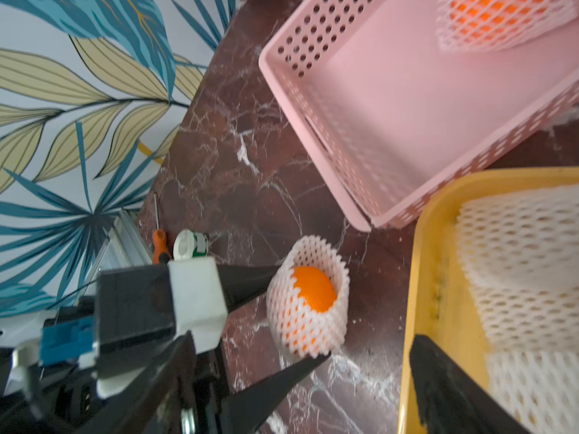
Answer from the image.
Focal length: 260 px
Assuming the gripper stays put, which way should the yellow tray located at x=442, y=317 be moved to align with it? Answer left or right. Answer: left
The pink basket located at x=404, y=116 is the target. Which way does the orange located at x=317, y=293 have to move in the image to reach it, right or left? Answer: right
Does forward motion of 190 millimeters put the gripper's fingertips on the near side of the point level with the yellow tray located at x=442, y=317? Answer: no
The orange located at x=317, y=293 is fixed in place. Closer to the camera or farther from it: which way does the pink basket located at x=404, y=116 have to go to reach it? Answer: closer
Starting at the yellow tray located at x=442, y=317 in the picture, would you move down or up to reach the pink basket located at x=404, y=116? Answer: up
